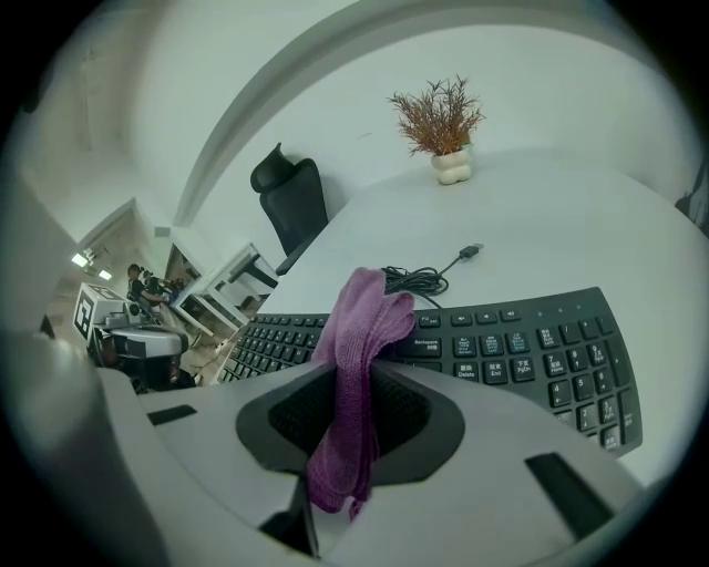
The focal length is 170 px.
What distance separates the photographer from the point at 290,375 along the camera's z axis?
0.250 ft

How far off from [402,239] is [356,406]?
25.2 cm

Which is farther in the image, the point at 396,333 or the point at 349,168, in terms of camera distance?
the point at 349,168

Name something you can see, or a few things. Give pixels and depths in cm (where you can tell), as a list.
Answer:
- purple cloth [358,331]: 10.4 cm
- black keyboard [533,348]

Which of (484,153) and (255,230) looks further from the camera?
(255,230)

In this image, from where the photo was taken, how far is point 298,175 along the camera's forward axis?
738 millimetres

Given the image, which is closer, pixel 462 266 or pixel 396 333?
pixel 396 333

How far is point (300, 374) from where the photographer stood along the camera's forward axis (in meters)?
0.078

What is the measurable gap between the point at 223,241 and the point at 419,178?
190.7 cm

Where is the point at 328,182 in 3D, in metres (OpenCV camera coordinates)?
(-0.137, -0.535, 0.838)

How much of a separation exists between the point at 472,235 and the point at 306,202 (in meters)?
0.806

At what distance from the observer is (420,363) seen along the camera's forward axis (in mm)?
107

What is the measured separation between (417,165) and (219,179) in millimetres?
1380

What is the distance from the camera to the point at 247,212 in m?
1.139

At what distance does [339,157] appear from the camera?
73.1 centimetres

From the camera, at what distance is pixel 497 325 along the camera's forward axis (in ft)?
0.326

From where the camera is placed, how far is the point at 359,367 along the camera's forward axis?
3.72 inches

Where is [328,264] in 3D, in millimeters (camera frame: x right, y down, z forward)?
(-50, -31, 330)
